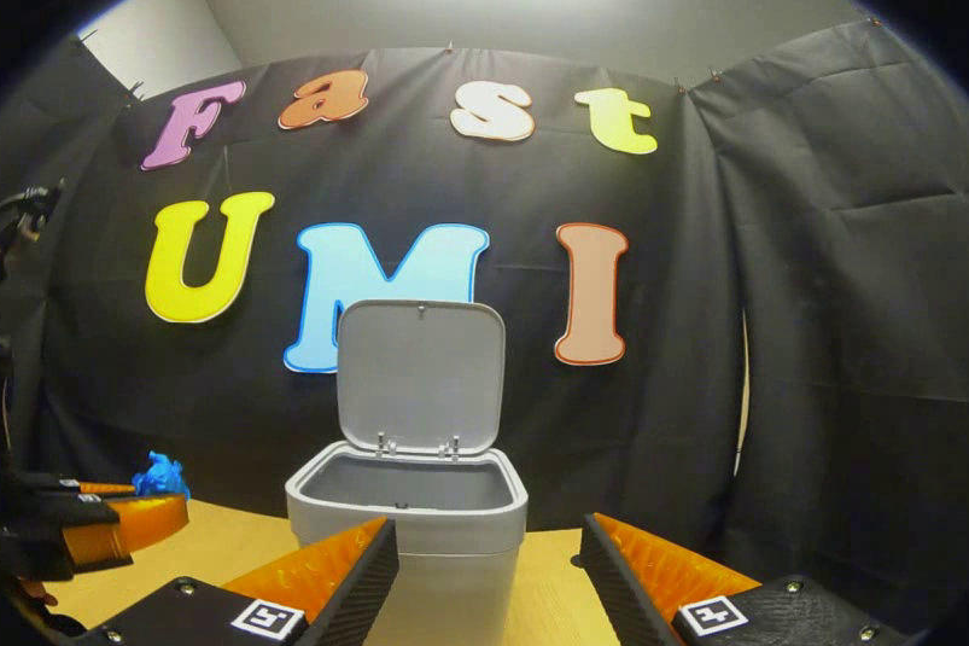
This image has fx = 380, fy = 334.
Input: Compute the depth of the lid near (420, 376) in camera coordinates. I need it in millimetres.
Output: approximately 429 mm
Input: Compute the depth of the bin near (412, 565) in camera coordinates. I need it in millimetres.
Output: approximately 247 mm
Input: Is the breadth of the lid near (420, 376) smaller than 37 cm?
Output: yes
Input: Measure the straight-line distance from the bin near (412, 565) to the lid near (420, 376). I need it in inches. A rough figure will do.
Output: approximately 9 in
